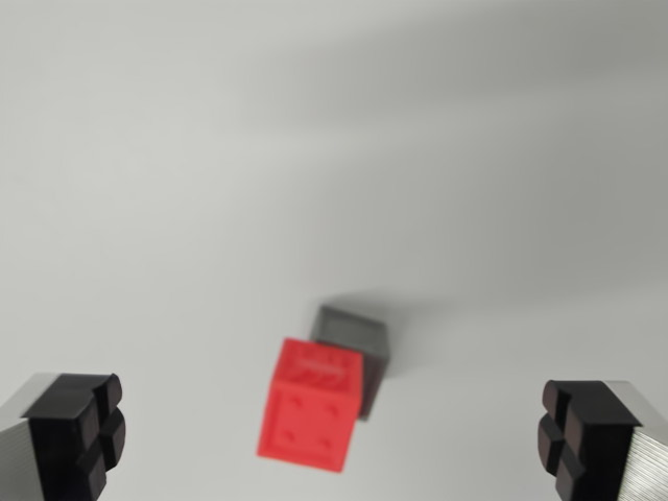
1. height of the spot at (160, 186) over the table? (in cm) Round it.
0 cm
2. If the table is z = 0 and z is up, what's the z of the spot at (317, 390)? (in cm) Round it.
10 cm
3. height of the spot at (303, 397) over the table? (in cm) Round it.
10 cm
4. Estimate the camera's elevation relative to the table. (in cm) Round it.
37 cm
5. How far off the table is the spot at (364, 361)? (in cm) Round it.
5 cm
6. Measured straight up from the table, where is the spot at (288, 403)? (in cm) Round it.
10 cm
